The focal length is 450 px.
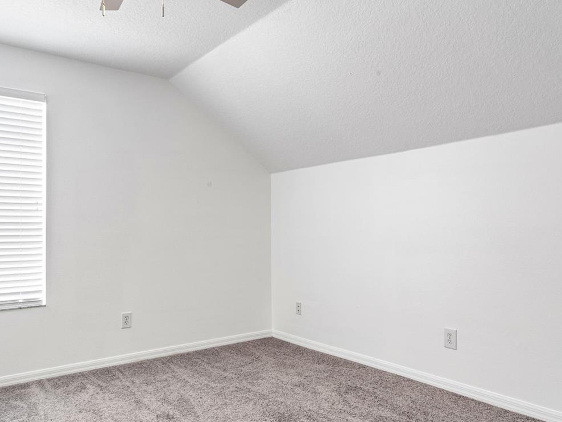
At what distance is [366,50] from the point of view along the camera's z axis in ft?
8.78

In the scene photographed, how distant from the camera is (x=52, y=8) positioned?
8.50 feet

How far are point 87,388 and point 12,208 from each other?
1.33m

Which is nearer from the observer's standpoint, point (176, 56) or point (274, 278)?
point (176, 56)

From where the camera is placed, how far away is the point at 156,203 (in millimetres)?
3761

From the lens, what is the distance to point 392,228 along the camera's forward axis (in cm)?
339

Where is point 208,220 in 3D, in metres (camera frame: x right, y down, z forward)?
(-0.65, 0.09, 4.06)

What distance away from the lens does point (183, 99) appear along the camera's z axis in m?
3.96

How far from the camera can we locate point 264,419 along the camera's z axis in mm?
2472

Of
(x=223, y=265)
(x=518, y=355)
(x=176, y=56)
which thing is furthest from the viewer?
(x=223, y=265)

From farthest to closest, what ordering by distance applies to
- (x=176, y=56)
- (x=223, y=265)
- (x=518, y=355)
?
(x=223, y=265) → (x=176, y=56) → (x=518, y=355)

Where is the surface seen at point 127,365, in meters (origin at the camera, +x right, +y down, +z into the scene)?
(-1.19, 1.20, 3.46)

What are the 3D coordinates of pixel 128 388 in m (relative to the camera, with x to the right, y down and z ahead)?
(-1.02, 1.19, 2.97)

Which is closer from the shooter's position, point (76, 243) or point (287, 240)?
point (76, 243)

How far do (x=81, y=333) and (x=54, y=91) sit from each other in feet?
5.84

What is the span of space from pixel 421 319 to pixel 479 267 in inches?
22.3

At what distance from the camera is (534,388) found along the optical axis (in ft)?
8.37

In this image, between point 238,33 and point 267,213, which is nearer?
point 238,33

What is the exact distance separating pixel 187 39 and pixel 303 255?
207 cm

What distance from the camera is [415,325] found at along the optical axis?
125 inches

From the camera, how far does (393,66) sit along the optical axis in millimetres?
2708

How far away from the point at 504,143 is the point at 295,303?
2272mm

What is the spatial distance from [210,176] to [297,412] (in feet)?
7.38
